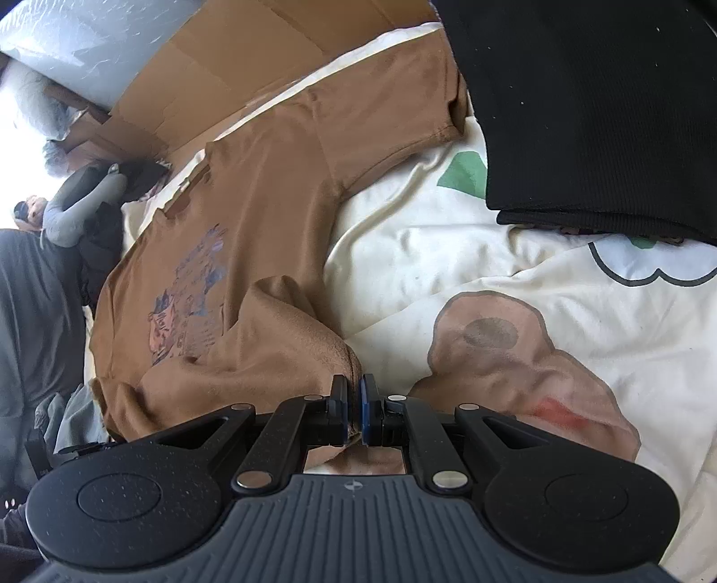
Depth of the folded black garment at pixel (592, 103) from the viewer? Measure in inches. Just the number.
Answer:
5.2
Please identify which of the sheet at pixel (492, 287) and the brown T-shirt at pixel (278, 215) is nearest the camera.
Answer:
sheet
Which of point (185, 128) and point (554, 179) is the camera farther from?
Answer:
point (185, 128)
